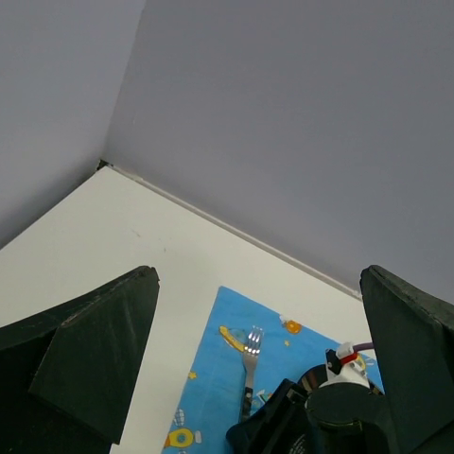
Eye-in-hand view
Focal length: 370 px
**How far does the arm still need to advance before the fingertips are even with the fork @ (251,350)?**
134 mm

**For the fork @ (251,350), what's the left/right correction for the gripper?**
left by 29 mm

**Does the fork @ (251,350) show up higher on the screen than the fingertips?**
no

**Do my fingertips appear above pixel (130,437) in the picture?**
yes

